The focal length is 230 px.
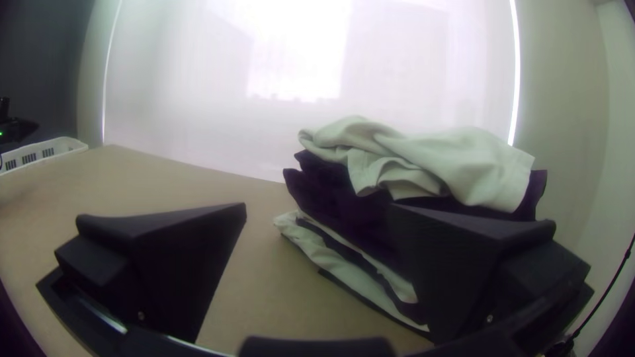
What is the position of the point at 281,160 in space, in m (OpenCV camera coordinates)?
(-0.111, 0.026, 0.687)

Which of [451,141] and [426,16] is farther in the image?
[426,16]

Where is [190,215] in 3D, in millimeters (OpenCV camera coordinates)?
(-42, 21, 65)

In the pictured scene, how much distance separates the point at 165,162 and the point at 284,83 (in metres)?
0.44

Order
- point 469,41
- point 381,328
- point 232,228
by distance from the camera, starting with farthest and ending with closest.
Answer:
1. point 469,41
2. point 381,328
3. point 232,228

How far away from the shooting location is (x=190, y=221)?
0.06m

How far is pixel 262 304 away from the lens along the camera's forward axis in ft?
0.66

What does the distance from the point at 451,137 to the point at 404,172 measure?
72mm

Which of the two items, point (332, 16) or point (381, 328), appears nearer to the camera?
point (381, 328)

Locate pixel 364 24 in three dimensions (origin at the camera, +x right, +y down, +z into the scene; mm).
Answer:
(136, -378, 588)

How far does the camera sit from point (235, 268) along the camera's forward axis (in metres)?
0.25

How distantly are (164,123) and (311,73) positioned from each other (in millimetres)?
602

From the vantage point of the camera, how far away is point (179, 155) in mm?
748

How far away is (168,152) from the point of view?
0.76 m

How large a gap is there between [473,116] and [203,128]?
89.7cm

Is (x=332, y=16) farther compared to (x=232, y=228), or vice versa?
(x=332, y=16)

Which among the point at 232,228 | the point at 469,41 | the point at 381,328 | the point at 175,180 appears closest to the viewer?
the point at 232,228

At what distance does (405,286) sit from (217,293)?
200 mm

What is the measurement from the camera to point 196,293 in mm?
61

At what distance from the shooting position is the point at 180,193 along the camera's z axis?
42.1 cm

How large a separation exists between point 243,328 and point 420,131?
0.64 metres

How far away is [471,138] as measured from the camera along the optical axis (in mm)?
208

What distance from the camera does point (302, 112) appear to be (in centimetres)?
65.7
